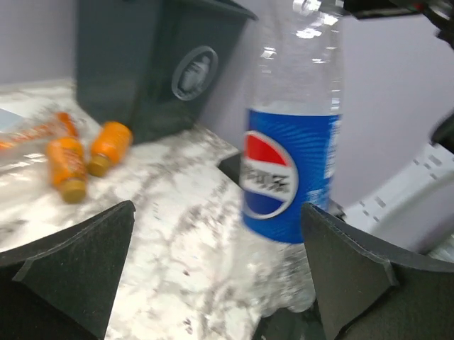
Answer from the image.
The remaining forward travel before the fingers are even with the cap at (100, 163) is 26.4 cm.
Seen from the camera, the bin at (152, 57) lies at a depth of 49.9 cm.
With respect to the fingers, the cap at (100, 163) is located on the left.
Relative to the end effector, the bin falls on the left.
